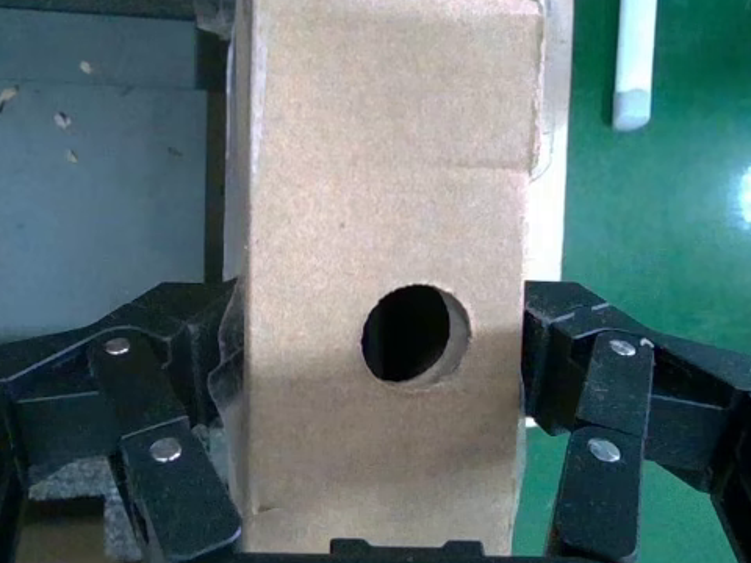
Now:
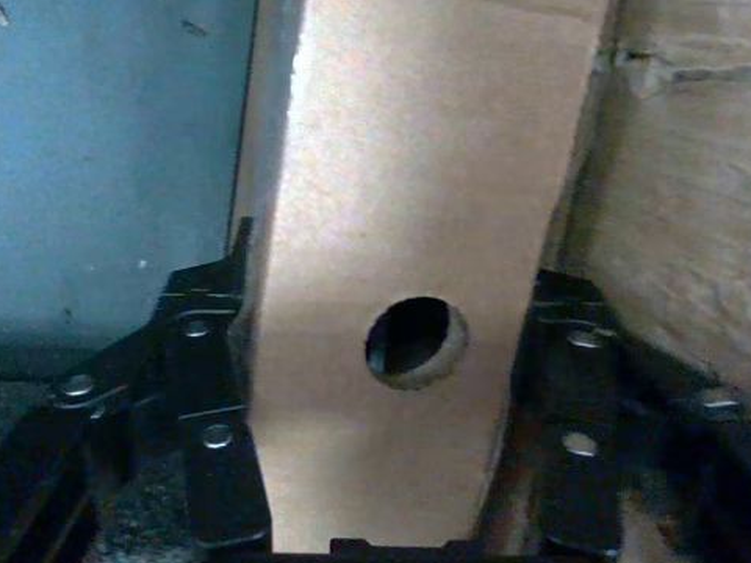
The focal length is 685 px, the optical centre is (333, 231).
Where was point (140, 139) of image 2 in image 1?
[151, 215]
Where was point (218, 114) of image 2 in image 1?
[193, 197]
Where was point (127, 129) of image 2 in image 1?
[143, 210]
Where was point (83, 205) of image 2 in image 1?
[122, 256]
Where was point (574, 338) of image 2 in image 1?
on the gripper
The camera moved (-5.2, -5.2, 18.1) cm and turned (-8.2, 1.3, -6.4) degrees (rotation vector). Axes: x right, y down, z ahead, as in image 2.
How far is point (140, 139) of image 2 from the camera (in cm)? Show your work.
Same point in image 1: (151, 215)
Lens distortion: small
With the camera's turn undone = (151, 215) rotated by (8.2, -1.3, 6.4) degrees = (140, 94)
Disparity in y = 94 - 139 = -45 px
Pixels from centre = 94 - 231 = -137 px
Depth = (focal length × move down - pixels from centre × move ahead) / disparity = (685 × (-5.2) - (-137) × 18.1) / (-45) = (-3562 - (-2479.7)) / (-45) = -1082.3 / (-45) = 24.1 cm
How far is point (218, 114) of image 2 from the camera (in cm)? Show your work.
Same point in image 1: (193, 197)
Lens distortion: small
With the camera's turn undone = (193, 197) rotated by (8.2, -1.3, 6.4) degrees = (184, 80)
Disparity in x = 184 - 218 = -34 px
Pixels from centre = 184 - 333 = -149 px
Depth = (focal length × move right - pixels from centre × move ahead) / disparity = (685 × (-5.2) - (-149) × 18.1) / (-34) = (-3562 - (-2696.9)) / (-34) = -865.1 / (-34) = 25.4 cm
